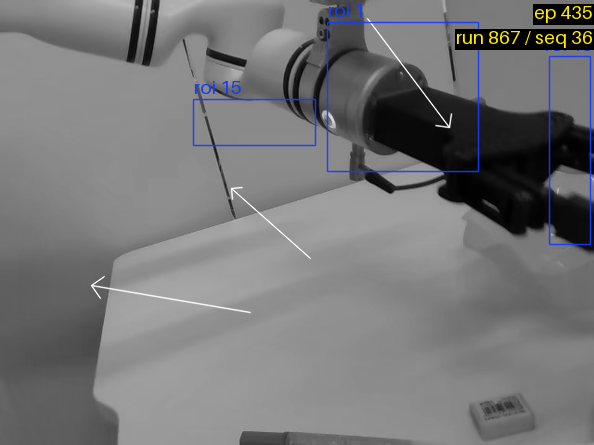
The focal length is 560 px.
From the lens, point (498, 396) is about 357 mm away.
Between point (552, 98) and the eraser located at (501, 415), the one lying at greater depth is point (552, 98).
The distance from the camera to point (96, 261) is 862 mm.
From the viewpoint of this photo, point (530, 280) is 481 mm away.
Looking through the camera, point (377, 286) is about 540 mm away.
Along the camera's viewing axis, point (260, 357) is 467 mm out.
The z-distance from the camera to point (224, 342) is 506 mm.
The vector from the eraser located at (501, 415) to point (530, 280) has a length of 187 mm.
